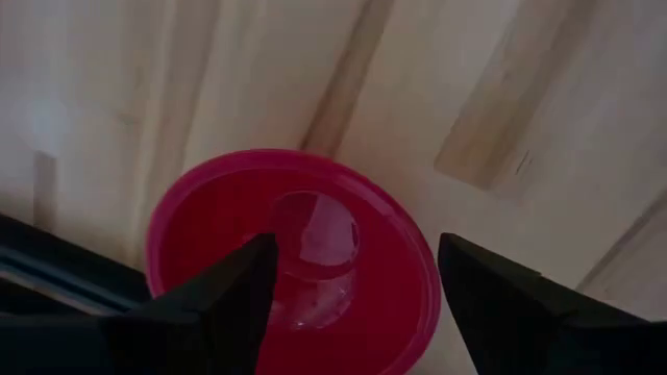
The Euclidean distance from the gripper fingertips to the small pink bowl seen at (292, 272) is 6.6cm.
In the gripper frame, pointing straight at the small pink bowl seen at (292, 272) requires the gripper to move down.
